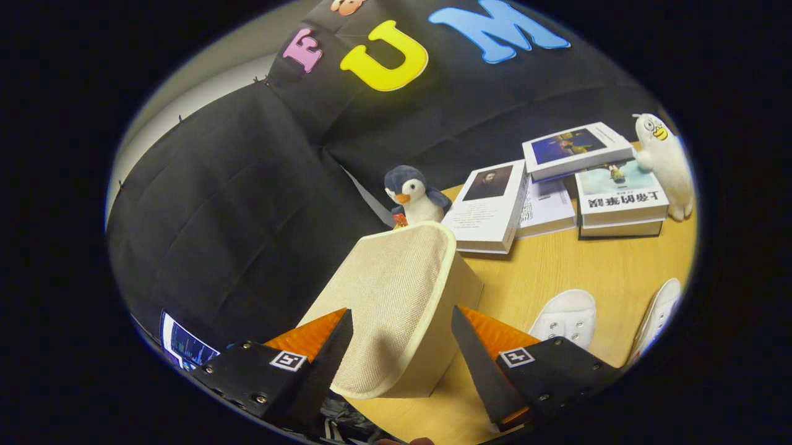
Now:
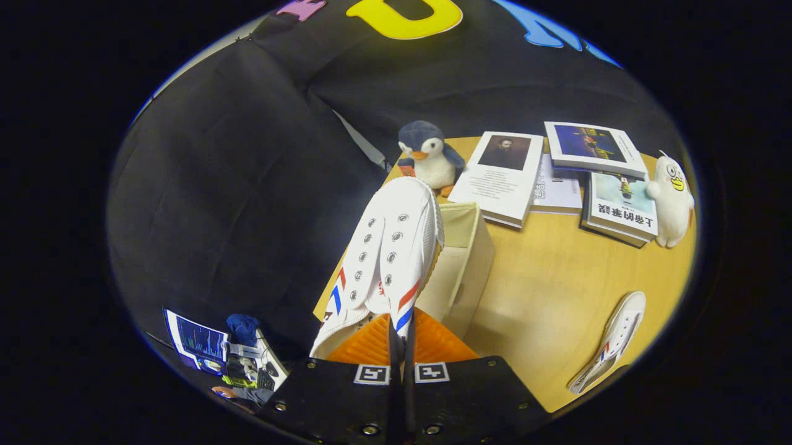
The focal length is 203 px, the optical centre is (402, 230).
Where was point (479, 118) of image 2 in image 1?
[468, 162]
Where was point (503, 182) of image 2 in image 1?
[484, 211]
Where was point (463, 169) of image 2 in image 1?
[448, 209]
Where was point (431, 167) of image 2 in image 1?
[417, 211]
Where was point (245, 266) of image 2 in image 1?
[253, 305]
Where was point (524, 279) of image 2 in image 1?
[517, 310]
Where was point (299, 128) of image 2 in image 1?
[314, 185]
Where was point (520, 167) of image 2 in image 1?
[501, 193]
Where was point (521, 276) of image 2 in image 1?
[514, 307]
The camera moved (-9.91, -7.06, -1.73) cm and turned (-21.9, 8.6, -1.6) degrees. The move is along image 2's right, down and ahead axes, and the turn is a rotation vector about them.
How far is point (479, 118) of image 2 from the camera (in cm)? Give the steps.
Same point in image 1: (468, 162)
Lens distortion: too large to triangulate
Depth ≈ 57.4 cm
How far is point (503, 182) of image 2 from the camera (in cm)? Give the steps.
Same point in image 1: (484, 211)
Lens distortion: too large to triangulate
Depth ≈ 37.5 cm
